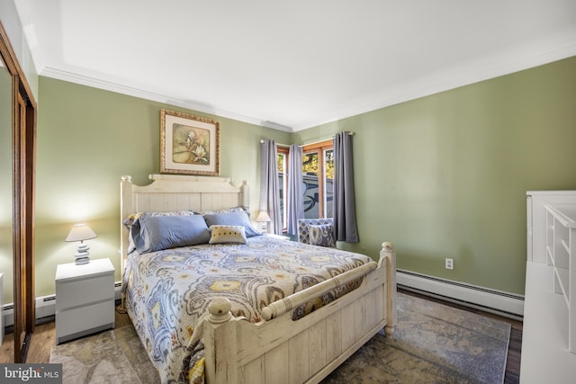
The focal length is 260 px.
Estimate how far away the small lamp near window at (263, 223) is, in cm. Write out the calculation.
Edge pixels: (263, 210), (263, 232)
Actual span ≈ 34.3 cm
Apparent span = 232 − 210 = 22 px
Depth = focal length × actual span ÷ apparent span = 260 × 34.3 ÷ 22 = 405.4 cm
